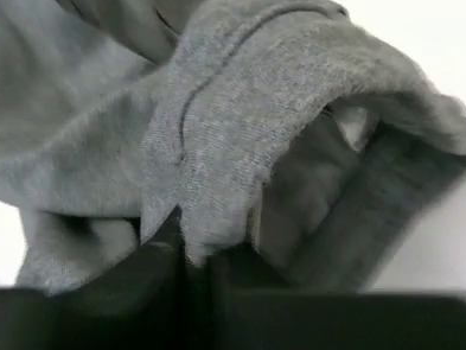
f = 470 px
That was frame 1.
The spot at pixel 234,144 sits 10.9 centimeters from the camera.
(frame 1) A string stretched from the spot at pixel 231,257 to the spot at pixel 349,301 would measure 6.2 centimeters.
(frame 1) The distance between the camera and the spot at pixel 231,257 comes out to 9.4 centimeters.
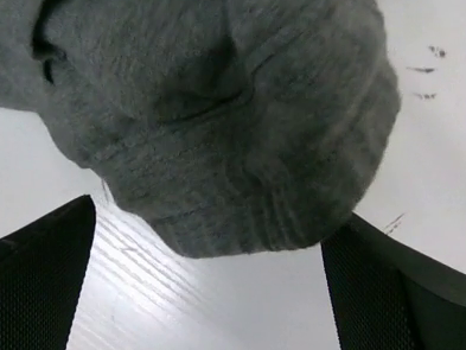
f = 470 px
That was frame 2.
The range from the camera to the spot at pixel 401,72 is 23.2 centimeters.
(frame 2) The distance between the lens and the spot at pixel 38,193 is 22.3 centimeters.
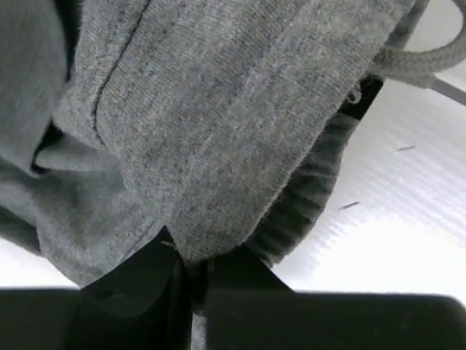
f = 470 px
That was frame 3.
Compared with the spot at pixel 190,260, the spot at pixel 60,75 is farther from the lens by 9.0 centimeters.
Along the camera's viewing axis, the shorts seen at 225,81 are 10.6 centimeters out.
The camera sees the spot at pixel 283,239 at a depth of 14.4 centimeters.
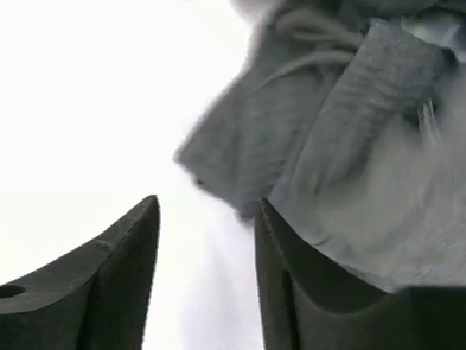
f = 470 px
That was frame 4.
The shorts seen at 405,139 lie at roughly 25.4 centimeters from the camera.
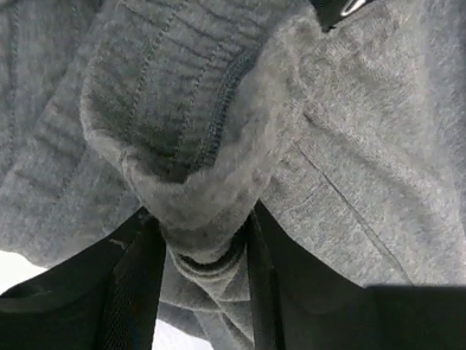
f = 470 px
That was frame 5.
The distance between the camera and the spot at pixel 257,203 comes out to 13.6 centimeters.
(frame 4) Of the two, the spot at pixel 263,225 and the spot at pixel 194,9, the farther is the spot at pixel 194,9.
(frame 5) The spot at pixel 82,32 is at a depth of 15.0 centimeters.
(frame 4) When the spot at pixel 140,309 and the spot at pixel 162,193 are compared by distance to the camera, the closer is the spot at pixel 140,309.
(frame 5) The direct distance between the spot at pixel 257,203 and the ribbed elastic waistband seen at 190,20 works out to 5.7 centimeters.
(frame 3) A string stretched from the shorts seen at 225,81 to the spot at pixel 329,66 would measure 2.3 centimeters.
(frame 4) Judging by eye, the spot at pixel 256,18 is 28.8 centimeters from the camera.
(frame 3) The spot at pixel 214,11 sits 10.6 centimeters from the camera.
